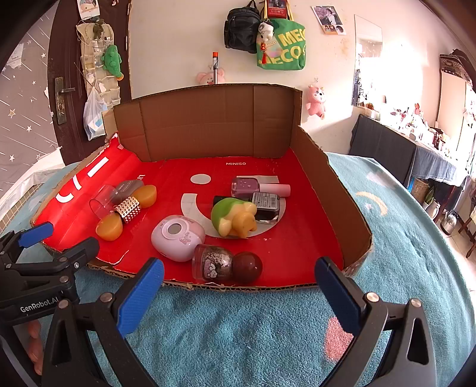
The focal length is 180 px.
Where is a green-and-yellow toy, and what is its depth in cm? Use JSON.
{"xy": [232, 215], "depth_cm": 16.9}
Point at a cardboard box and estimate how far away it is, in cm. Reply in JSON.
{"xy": [225, 120], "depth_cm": 29.2}
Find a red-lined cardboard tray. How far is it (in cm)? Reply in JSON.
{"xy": [321, 221], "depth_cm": 17.7}
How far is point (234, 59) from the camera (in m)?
0.948
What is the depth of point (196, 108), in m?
0.279
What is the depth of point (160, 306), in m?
0.128
